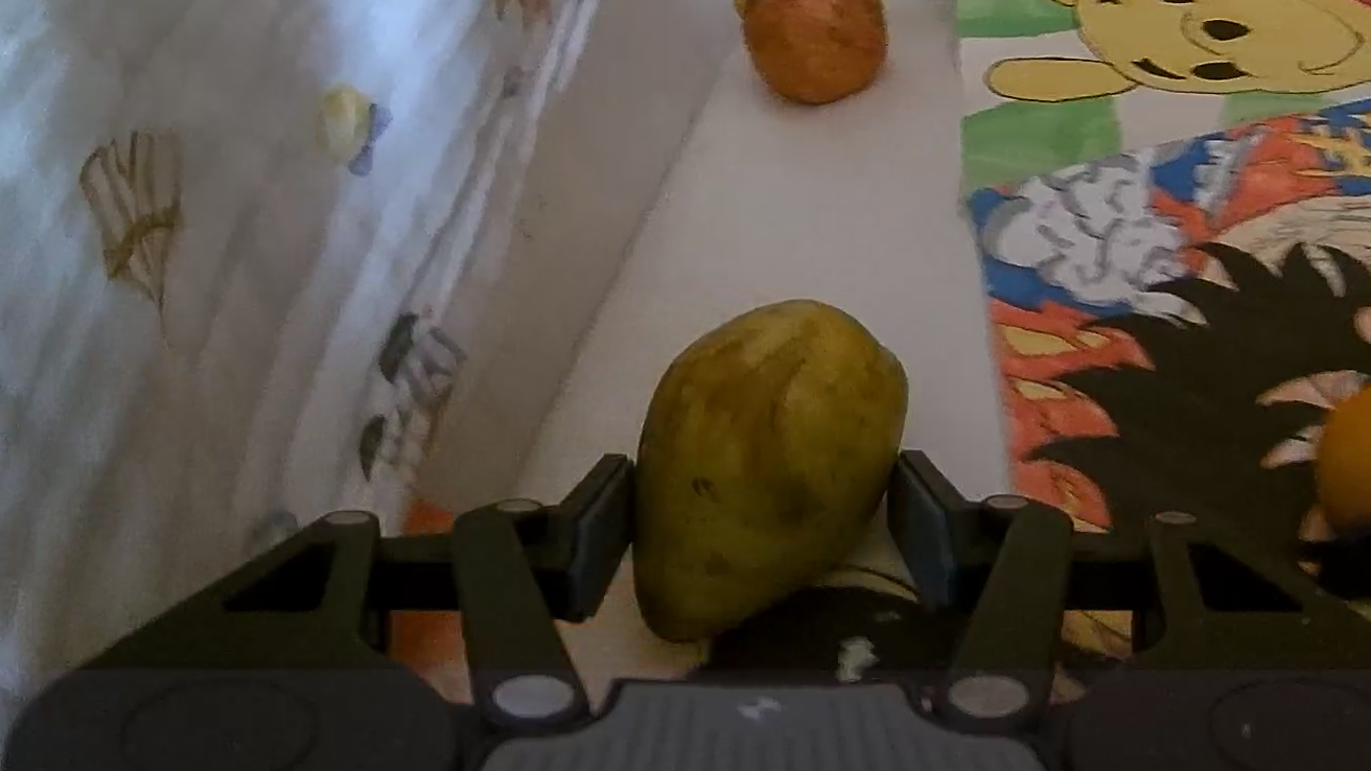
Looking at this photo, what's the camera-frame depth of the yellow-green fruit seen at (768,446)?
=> about 13.2 centimeters
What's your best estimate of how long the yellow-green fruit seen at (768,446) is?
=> about 6.8 centimeters
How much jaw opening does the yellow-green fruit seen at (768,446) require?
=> about 4.6 centimeters
